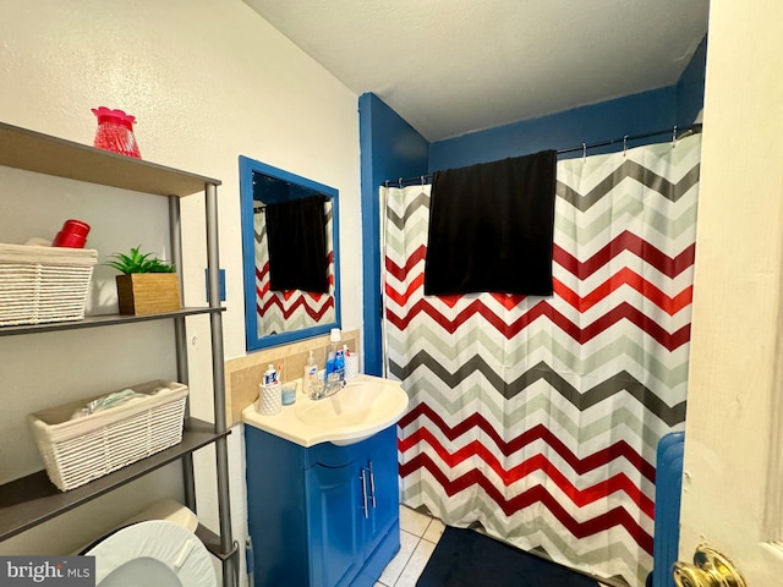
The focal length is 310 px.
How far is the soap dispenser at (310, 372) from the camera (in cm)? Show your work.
Opposite edges: (312, 350), (308, 394)
True span ~ 19.5 cm
Span in pixels = sqrt((312 - 308)**2 + (394 - 350)**2) = 44 px
Depth = focal length * true span / span in pixels = 310 * 19.5 / 44 = 137.4 cm
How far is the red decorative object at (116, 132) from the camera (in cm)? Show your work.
Opposite edges: (117, 108), (117, 153)
True span ~ 10.5 cm
Span in pixels = 153 - 108 = 45 px
Depth = focal length * true span / span in pixels = 310 * 10.5 / 45 = 72.3 cm
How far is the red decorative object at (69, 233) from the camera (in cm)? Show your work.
Opposite edges: (56, 234), (88, 234)
True span ~ 7.1 cm
Span in pixels = 88 - 56 = 32 px
Depth = focal length * true span / span in pixels = 310 * 7.1 / 32 = 68.8 cm
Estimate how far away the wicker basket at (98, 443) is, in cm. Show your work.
Opposite edges: (34, 442), (188, 391)
True span ~ 36.4 cm
Span in pixels = sqrt((188 - 34)**2 + (442 - 391)**2) = 162 px
Depth = focal length * true span / span in pixels = 310 * 36.4 / 162 = 69.7 cm
